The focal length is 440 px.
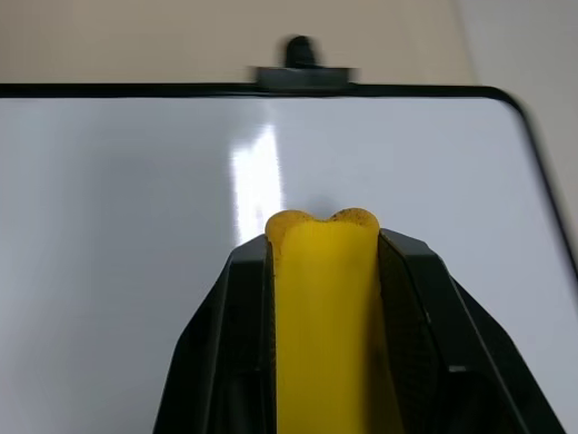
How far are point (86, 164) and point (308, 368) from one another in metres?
0.079

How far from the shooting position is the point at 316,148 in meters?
0.130

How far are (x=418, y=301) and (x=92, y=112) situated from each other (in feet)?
0.328

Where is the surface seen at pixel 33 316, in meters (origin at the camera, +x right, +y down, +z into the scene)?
(-0.060, 0.023, 0.101)

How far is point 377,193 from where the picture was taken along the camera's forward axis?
128mm

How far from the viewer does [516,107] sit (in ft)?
0.479

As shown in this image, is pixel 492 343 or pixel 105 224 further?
pixel 105 224

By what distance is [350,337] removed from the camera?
3.55 inches

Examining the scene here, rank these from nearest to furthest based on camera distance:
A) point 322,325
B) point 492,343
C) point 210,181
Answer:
point 492,343
point 322,325
point 210,181

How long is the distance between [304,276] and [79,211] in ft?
0.202

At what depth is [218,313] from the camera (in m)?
0.071

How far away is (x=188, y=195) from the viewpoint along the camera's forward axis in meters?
0.119

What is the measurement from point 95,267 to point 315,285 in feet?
0.182

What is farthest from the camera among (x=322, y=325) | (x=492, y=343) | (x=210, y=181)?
(x=210, y=181)

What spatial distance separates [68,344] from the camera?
0.100 m

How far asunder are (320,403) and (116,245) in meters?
0.063

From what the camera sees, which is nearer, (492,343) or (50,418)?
(492,343)

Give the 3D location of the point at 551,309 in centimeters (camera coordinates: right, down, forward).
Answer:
(7.0, 2.5, 11.8)

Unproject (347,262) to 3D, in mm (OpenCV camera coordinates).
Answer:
(13, 10, 96)

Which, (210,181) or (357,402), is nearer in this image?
(357,402)

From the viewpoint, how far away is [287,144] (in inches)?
5.08

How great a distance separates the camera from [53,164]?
115 millimetres

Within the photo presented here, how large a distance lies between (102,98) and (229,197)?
0.047 m
